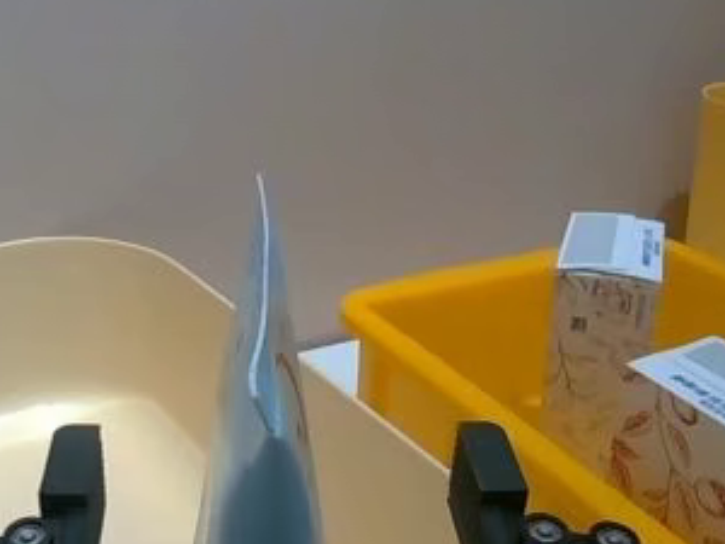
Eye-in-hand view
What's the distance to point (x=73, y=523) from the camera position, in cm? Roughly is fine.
approximately 16 cm
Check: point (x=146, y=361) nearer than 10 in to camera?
no
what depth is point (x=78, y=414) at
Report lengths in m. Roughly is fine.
approximately 0.39 m
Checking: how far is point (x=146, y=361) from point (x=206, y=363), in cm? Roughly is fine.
approximately 4 cm
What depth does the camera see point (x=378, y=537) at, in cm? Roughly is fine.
approximately 29 cm
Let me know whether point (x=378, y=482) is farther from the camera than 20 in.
no
